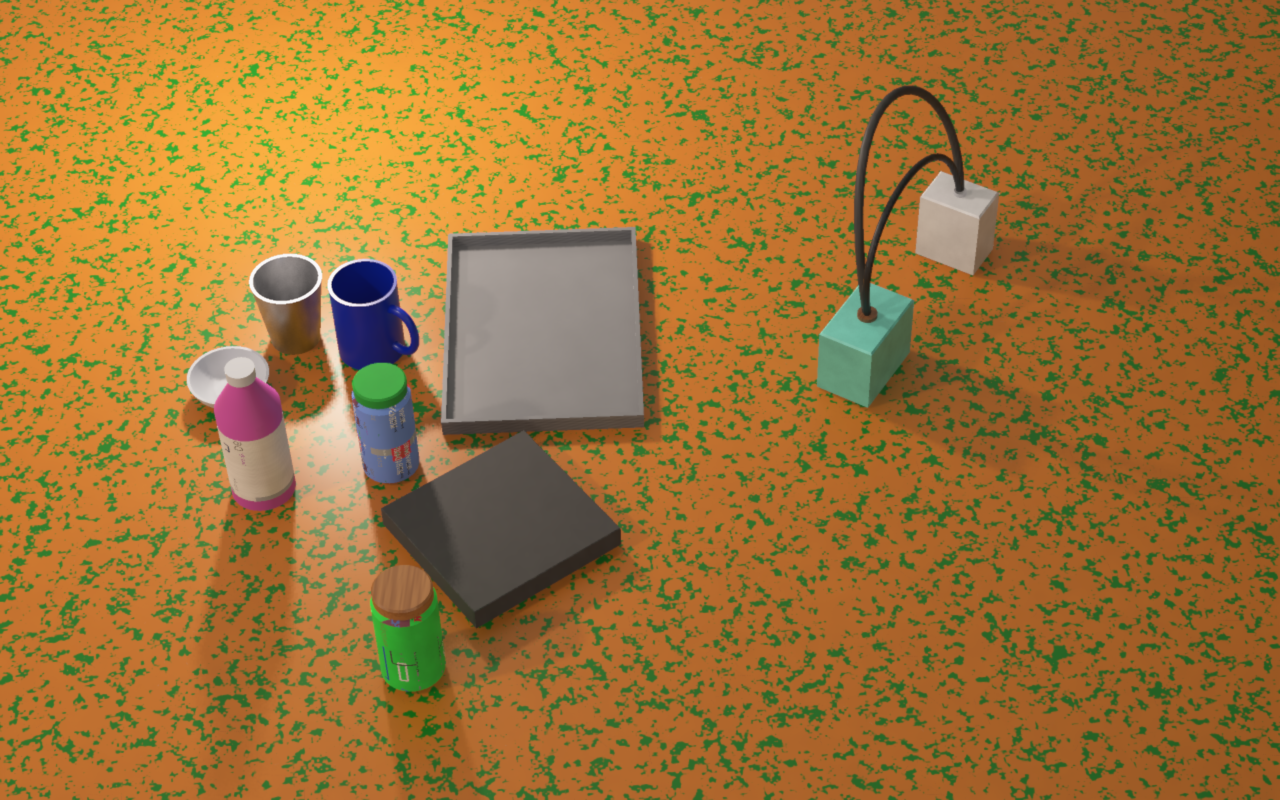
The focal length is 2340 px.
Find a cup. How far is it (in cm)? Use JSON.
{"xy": [289, 301], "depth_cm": 254.1}
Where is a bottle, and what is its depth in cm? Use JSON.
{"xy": [254, 439], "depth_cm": 237.6}
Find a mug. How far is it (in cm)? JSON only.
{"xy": [369, 314], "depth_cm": 253.1}
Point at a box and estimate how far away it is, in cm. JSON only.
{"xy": [500, 528], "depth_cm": 239.4}
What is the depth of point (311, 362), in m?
2.604
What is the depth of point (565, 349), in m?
2.605
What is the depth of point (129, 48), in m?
3.005
